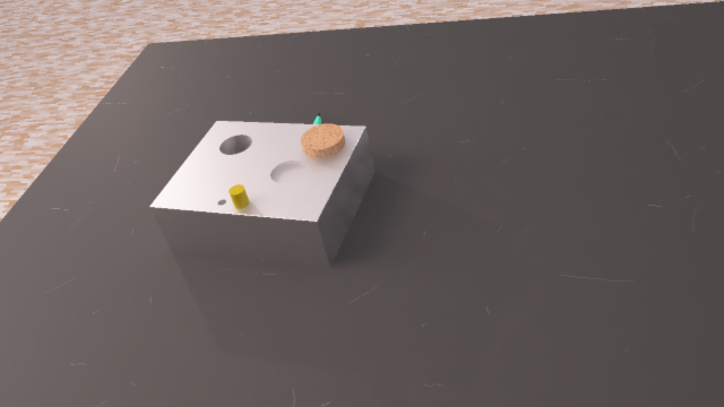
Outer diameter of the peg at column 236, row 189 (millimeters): 16
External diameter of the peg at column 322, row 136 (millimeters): 47
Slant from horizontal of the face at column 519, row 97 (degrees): 0
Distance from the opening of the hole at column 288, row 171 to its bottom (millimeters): 4
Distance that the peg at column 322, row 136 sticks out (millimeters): 11
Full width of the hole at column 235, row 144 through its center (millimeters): 38
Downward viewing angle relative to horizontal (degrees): 39
